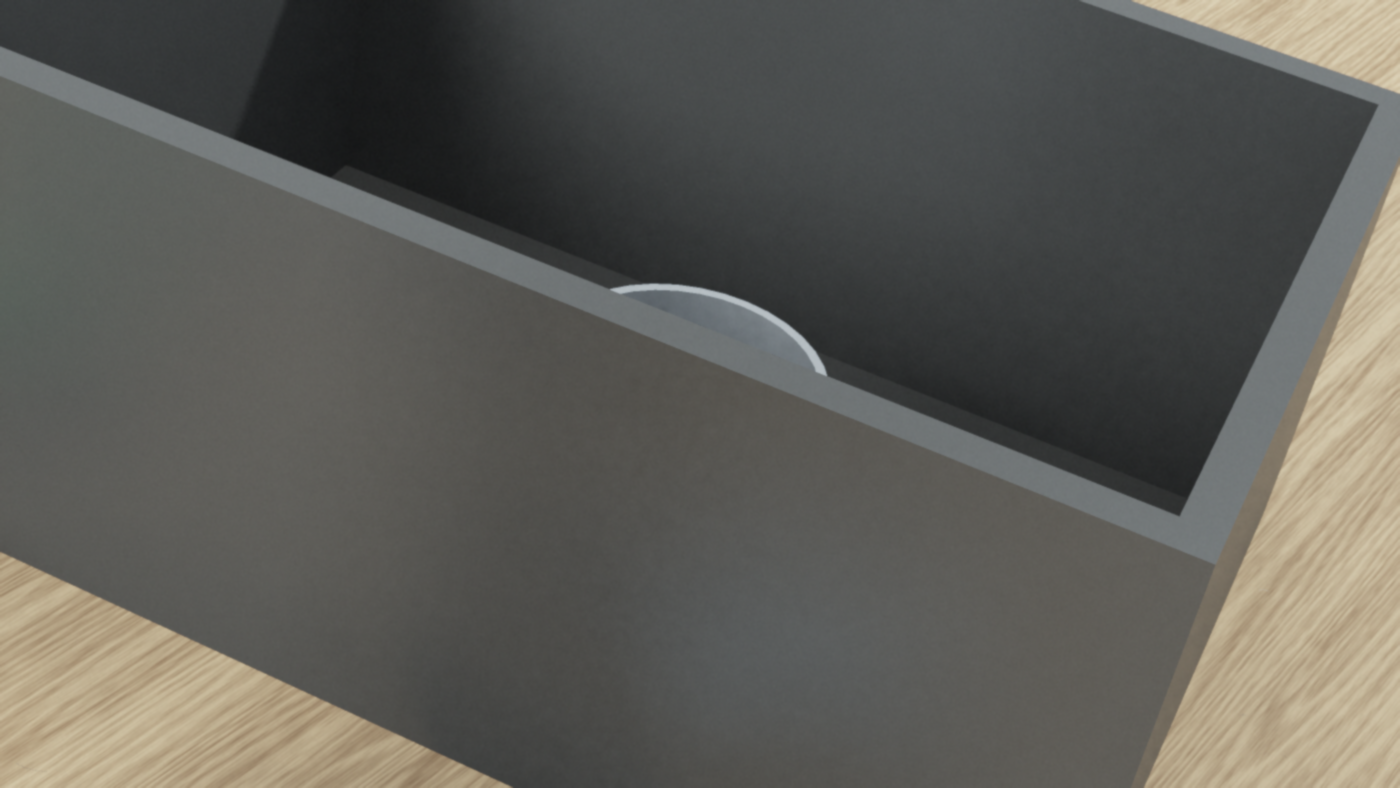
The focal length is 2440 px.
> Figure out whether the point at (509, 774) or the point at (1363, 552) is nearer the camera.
Should be the point at (509, 774).
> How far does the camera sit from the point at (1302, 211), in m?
0.783 m, roughly.
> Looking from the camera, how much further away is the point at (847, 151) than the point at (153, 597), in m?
About 0.115 m.
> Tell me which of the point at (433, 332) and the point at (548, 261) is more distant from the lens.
The point at (548, 261) is more distant.
